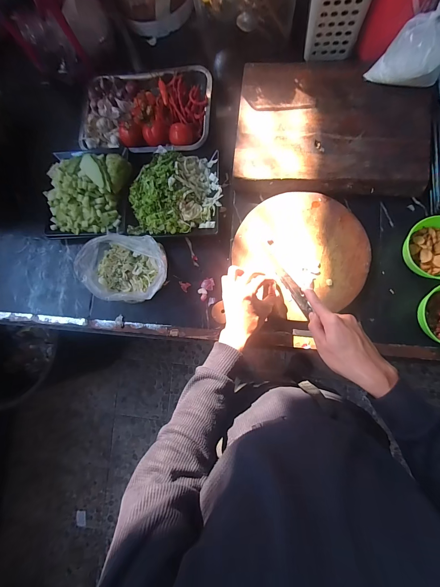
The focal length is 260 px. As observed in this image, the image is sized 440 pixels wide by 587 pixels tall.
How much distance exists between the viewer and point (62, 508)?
1359mm

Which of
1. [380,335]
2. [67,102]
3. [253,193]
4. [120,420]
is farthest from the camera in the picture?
[120,420]

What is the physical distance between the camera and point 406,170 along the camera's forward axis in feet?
1.64

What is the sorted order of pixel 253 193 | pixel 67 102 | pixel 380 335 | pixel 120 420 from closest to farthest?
pixel 380 335 < pixel 253 193 < pixel 67 102 < pixel 120 420

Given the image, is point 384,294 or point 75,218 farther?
point 75,218

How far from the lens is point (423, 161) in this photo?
1.629 ft

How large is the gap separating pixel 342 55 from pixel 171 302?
64.5cm

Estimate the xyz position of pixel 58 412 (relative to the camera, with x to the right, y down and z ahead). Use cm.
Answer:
(-86.2, 63.6, 139.7)

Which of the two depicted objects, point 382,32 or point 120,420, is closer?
point 382,32

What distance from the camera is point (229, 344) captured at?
46.8 cm

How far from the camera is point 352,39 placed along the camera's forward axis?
0.53 metres

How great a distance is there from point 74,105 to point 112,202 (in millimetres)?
385

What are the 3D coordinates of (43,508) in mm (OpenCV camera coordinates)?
(-913, 1114, 1357)

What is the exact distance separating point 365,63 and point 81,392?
66.81 inches

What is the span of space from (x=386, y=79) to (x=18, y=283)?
89.1 centimetres

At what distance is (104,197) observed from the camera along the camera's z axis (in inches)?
22.20

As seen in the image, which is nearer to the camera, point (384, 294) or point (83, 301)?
point (384, 294)

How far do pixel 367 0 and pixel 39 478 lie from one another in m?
2.12

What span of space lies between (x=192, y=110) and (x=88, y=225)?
1.106 feet

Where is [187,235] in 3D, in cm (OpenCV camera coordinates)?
(-7.0, -12.4, 56.1)

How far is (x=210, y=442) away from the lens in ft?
1.28

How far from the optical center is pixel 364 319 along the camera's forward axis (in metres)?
0.50

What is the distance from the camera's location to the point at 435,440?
1.029ft
